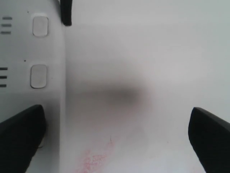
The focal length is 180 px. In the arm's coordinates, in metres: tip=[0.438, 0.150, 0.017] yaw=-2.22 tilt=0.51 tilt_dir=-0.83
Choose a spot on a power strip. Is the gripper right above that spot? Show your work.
Power strip: at (29, 54)
Where the gripper would land: (112, 125)
Offset right in the image ≈ -0.061 m
Offset up in the image ≈ 0.051 m
Image right, in the arm's axes = (cos(yaw), sin(yaw)) = (cos(-2.22), sin(-2.22)) = (-0.605, -0.797)
Image up, in the arm's axes = (-sin(yaw), cos(yaw)) = (0.797, -0.605)
Move = offset right · image right + offset up · image up = -0.061 · (-0.605, -0.797) + 0.051 · (0.797, -0.605) = (0.078, 0.018) m
Target = tip + move = (0.438, 0.150) + (0.078, 0.018) = (0.516, 0.168) m
Length of the move = √(0.078² + 0.018²) = 0.080 m
Lined up (within 0.02 m)? 0.080 ≥ 0.02, so no
